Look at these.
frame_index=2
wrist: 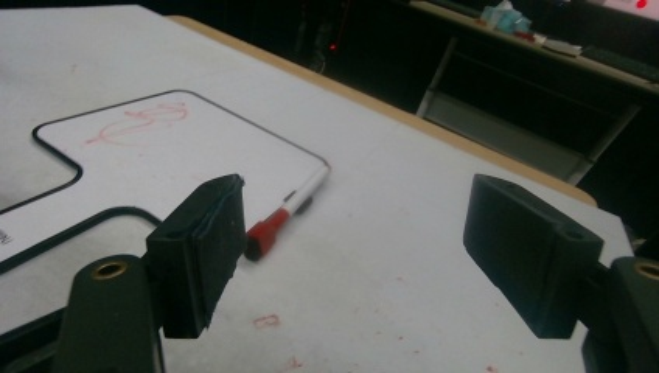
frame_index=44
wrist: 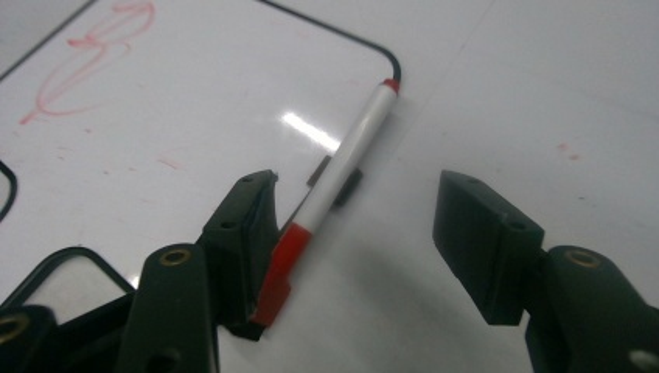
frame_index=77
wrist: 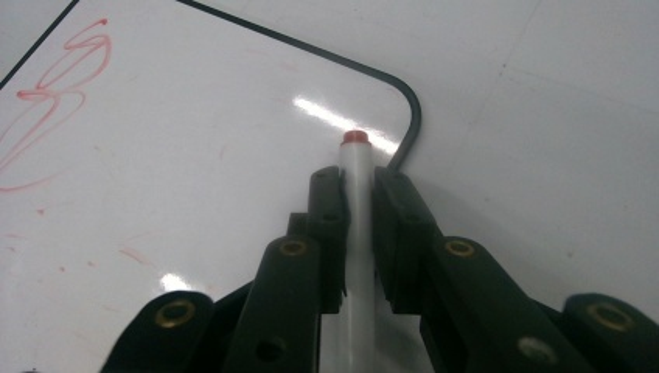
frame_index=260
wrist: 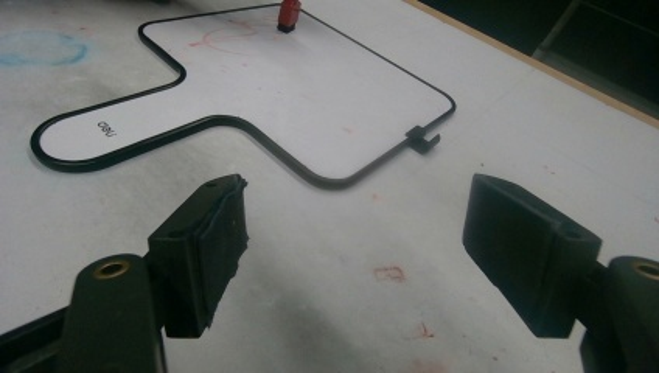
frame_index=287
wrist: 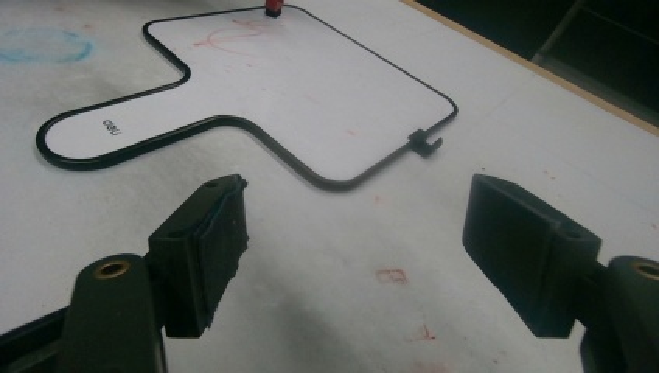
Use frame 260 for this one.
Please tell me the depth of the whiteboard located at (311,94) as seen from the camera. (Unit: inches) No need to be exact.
9 inches or so.
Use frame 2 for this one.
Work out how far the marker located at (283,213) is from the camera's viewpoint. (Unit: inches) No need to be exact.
I'd estimate 10 inches.
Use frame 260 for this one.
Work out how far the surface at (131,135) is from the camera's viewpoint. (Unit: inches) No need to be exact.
7 inches or so.
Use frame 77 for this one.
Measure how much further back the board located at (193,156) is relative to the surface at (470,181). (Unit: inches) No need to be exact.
1 inch farther.
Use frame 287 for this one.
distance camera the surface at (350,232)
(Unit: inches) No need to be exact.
Somewhere near 6 inches.
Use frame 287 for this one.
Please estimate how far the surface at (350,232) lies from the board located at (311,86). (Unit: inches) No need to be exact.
5 inches or so.
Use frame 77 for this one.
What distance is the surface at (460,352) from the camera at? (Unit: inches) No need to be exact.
That's 2 inches.
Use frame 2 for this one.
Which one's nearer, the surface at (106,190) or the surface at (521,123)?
The surface at (106,190).
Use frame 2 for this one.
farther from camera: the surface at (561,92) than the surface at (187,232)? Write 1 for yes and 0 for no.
1
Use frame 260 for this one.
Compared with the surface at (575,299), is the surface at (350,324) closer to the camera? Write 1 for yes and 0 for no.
0
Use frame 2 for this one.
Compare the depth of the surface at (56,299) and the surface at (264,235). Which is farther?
Farther: the surface at (264,235)
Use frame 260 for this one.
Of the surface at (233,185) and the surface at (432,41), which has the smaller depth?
The surface at (233,185) is in front.
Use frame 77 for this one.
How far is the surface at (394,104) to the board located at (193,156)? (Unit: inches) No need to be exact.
My estimate is 3 inches.
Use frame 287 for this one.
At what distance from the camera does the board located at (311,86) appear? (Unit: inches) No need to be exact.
Its depth is about 9 inches.
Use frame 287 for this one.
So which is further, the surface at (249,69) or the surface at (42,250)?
The surface at (249,69) is the more distant one.
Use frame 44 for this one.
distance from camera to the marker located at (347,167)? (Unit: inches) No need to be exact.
I'd estimate 6 inches.
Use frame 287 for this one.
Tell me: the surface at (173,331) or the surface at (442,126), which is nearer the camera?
The surface at (173,331), I think.
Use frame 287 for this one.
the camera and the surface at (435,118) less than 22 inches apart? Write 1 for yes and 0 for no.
1
